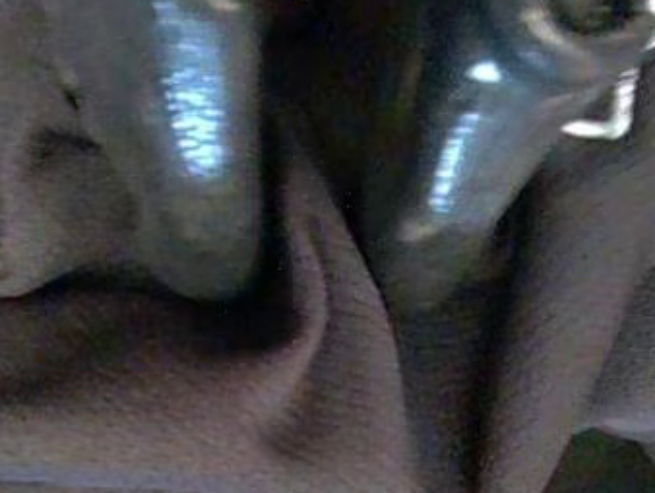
> Check if the spot at (400, 70) is closer to camera than the spot at (593, 216).
(A) Yes
(B) No
A
> For this image, determine the depth of the spot at (355, 270).
(A) 10.9 cm
(B) 7.7 cm
B
> How much distance lies between the spot at (593, 216) and the spot at (400, 70), point to point?
(A) 3.4 cm
(B) 2.0 cm
A
> Tell me if the spot at (390, 476) is nearer to the camera than 4.5 cm.
(A) Yes
(B) No
B
> Compute the depth of the spot at (425, 398) in camera coordinates.
(A) 4.5 cm
(B) 12.7 cm
(C) 9.0 cm
(D) 6.3 cm
C
> Please tell me the depth of the spot at (305, 305) as seen from the camera.
(A) 7.5 cm
(B) 1.8 cm
(C) 3.7 cm
(D) 0.9 cm
A
> what is distance of the spot at (262, 476) to the camera
(A) 19.2 cm
(B) 11.9 cm
(C) 7.4 cm
C
